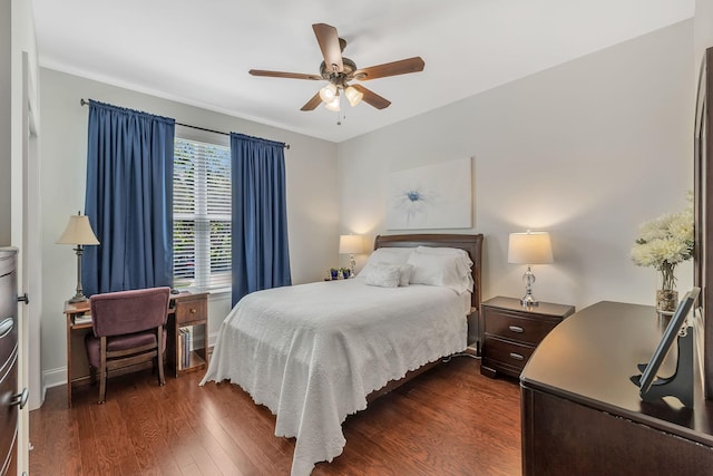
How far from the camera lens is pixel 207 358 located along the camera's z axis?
122 inches

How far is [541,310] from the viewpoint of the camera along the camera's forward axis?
2.58 m

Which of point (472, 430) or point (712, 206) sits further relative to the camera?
point (472, 430)

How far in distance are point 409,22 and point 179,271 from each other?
3.19 meters

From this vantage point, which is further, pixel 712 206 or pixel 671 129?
pixel 671 129

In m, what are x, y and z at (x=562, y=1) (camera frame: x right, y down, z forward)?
(1.31, -1.50, 2.02)

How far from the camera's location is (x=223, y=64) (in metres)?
2.73

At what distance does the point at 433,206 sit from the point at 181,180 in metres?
2.85

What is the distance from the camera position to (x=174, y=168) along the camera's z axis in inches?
133

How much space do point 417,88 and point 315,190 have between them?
2.09 meters

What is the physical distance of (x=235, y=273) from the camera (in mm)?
3723

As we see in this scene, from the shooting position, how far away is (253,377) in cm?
235

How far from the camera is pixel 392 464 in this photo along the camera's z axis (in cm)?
177

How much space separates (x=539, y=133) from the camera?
293 cm

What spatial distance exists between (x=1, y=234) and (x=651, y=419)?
1.93 metres

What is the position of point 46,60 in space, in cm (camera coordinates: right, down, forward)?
(-257, -147, 263)

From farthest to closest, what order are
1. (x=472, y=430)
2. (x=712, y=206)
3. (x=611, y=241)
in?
(x=611, y=241)
(x=472, y=430)
(x=712, y=206)

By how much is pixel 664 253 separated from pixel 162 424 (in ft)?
10.2

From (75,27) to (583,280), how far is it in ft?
14.3

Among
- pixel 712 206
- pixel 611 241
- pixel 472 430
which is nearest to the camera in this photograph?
pixel 712 206

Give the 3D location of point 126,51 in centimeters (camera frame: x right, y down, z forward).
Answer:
(-183, -148, 252)

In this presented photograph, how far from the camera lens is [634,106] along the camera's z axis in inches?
96.1

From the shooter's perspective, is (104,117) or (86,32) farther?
(104,117)
